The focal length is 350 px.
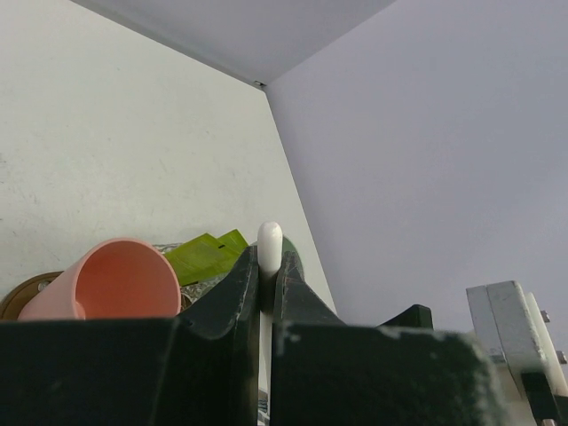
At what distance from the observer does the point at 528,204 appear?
2.138ft

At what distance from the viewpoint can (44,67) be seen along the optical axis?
427 millimetres

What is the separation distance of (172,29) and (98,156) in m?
0.35

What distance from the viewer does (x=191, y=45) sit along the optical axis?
2.343 ft

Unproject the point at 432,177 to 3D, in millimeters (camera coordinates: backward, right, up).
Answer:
(-740, 321, 85)

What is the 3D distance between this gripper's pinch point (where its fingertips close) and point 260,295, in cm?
5.6

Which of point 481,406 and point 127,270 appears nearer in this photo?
point 481,406

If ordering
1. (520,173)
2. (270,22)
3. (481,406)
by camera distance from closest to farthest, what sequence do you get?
(481,406)
(520,173)
(270,22)

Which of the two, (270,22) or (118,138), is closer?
(118,138)

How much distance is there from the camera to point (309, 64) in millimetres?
883

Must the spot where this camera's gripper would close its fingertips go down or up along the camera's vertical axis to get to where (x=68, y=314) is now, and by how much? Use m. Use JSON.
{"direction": "down", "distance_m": 0.046}

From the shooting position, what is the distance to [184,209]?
1.770 ft

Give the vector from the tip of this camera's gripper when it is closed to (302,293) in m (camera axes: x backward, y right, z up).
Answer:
(0.055, 0.010, -0.004)

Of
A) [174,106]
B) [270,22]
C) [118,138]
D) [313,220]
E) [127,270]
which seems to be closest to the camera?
[127,270]

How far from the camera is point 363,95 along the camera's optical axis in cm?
81.3

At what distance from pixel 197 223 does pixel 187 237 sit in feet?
0.12

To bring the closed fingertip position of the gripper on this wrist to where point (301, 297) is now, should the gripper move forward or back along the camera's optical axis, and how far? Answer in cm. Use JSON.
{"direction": "back", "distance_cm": 5.8}

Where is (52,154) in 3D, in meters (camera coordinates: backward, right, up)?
(-0.399, -0.265, 0.072)

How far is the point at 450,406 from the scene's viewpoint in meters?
0.03

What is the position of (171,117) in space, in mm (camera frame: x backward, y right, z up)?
(-585, -186, 167)

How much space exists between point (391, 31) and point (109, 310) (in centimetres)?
78.7

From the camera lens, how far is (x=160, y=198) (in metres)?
0.51

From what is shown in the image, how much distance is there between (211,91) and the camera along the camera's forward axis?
0.71m

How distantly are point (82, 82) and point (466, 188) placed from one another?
70.0 cm

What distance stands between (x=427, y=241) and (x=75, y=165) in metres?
0.66

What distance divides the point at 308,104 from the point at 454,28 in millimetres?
354

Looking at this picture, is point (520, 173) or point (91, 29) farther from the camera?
point (520, 173)
